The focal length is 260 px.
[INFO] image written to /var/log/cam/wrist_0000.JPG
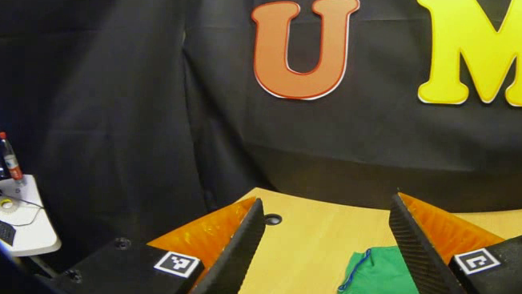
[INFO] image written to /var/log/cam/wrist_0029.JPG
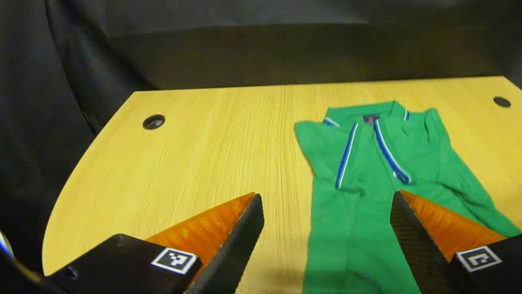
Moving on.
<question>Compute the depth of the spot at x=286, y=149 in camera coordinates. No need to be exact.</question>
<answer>The spot at x=286, y=149 appears at a camera distance of 44 cm.</answer>
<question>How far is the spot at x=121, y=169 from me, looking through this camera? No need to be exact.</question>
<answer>The distance from the camera to the spot at x=121, y=169 comes out to 44 cm.</answer>
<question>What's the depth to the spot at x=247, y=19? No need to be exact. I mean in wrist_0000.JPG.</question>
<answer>The image puts the spot at x=247, y=19 at a depth of 65 cm.</answer>
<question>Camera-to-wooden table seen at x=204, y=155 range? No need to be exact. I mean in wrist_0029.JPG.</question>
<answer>The wooden table seen at x=204, y=155 is at a depth of 46 cm.</answer>
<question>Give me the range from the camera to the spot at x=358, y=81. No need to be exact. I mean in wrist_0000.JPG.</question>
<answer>Seen from the camera, the spot at x=358, y=81 lies at a depth of 51 cm.</answer>
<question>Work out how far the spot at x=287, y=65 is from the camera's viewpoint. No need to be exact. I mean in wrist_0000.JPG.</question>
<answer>The distance from the camera to the spot at x=287, y=65 comes out to 60 cm.</answer>
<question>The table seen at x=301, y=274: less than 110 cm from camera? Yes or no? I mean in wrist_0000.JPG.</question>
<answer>yes</answer>
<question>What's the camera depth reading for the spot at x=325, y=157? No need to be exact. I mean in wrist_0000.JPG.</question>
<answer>The camera depth at the spot at x=325, y=157 is 61 cm.</answer>
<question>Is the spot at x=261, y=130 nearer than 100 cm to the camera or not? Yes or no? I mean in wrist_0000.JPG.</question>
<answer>yes</answer>
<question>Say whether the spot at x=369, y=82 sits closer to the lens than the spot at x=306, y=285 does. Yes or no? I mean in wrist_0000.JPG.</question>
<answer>no</answer>
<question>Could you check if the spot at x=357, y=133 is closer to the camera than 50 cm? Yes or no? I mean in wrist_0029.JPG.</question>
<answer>yes</answer>
